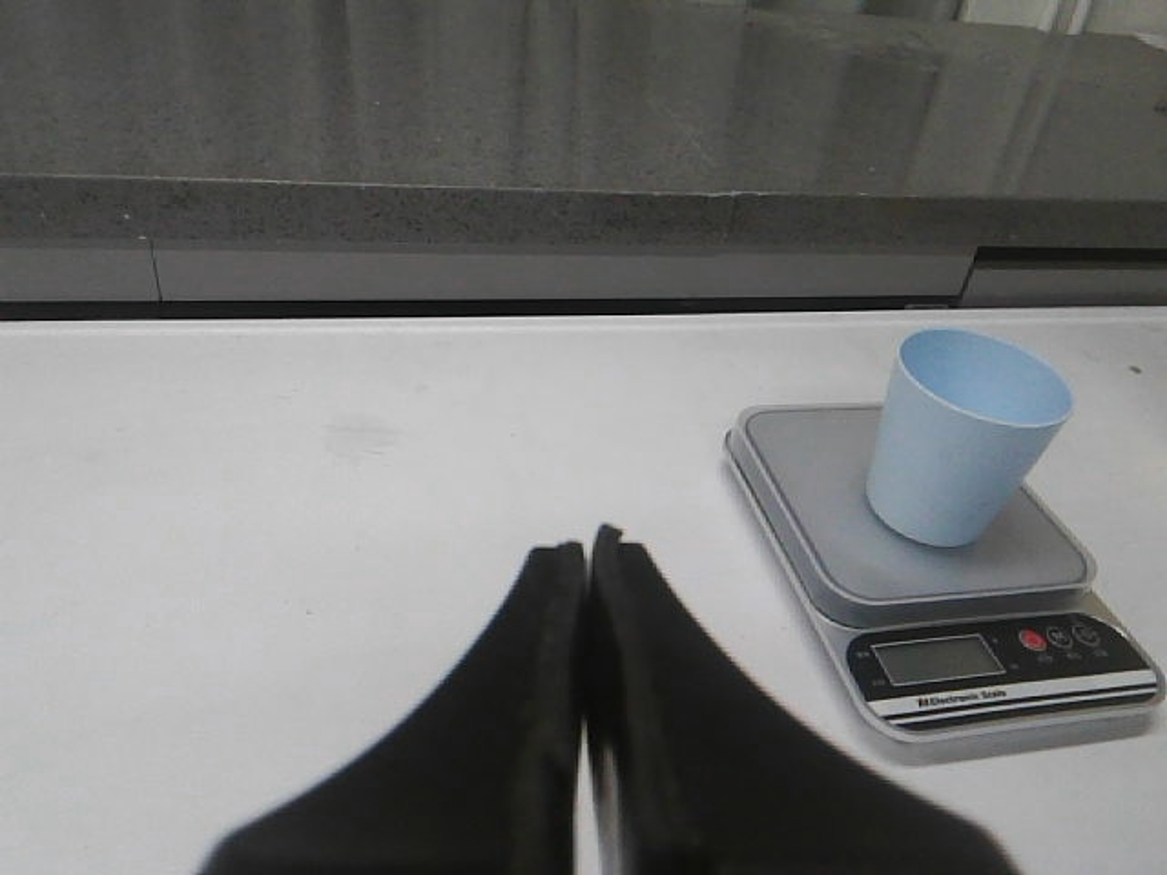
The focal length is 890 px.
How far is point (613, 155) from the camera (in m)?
0.641
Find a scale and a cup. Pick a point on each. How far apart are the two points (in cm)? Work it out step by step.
Scale: at (987, 637), depth ≈ 40.6 cm
Cup: at (954, 454), depth ≈ 38.8 cm
Offset in the image plane ≈ 8.6 cm
Depth offset = 40.6 - 38.8 = 1.8 cm
Distance = sqrt(offset in the image plane^2 + depth offset^2) = sqrt(8.6^2 + 1.8^2) = 8.8 cm
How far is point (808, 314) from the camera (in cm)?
67.9
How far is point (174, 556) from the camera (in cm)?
41.9
